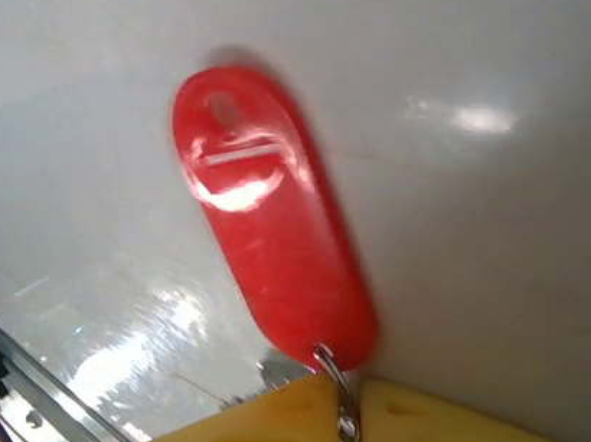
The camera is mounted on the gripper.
1. Has the red key near [268, 213] got more than 5.2 inches of space between it and the camera? Yes or no?
No
2. In this picture, how far from the camera is pixel [362, 113]?
2.4 inches or so.
3. Farther one, pixel [163, 92] or pixel [133, 406]?
The more distant is pixel [133, 406].
4. Where along the depth axis is pixel [278, 246], counting from the camera?
Somewhere near 3.1 inches.
